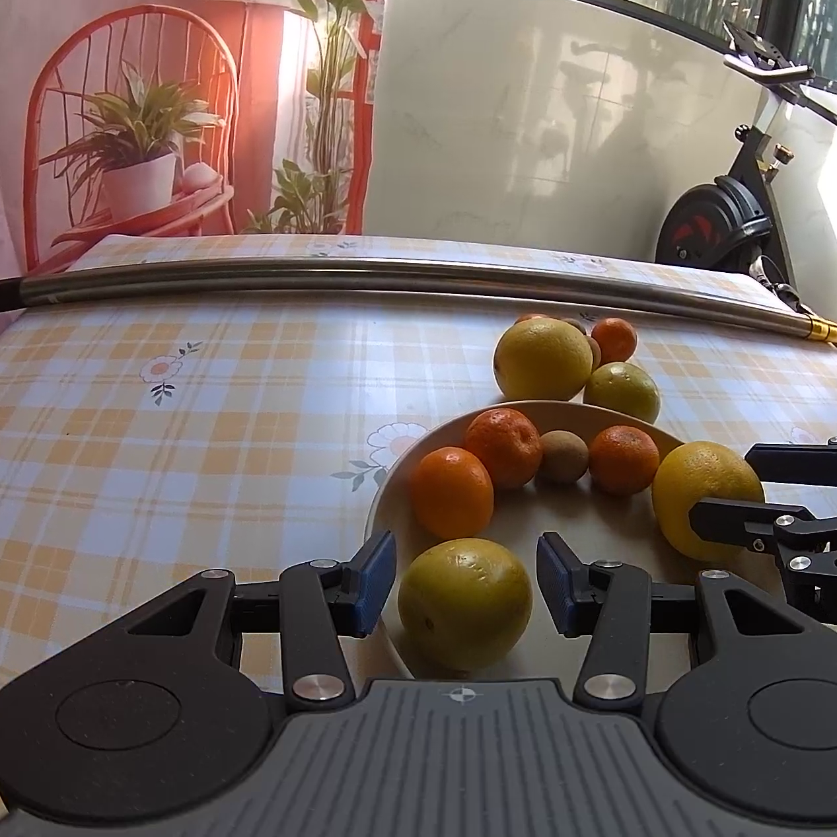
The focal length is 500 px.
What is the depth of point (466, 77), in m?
1.14
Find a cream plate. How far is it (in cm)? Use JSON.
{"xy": [599, 525], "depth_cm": 23.5}
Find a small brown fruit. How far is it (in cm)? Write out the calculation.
Position in the image: (563, 466)
Edge pixels: (561, 484), (566, 430)
Size in pixels = √((566 − 561)² + (484 − 430)²) = 54 px
Physical size ≈ 2.7 cm
Depth = focal length × physical size ÷ size in pixels = 500 × 2.7 ÷ 54 = 25.0 cm
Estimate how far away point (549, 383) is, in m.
0.28
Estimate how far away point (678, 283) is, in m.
0.54
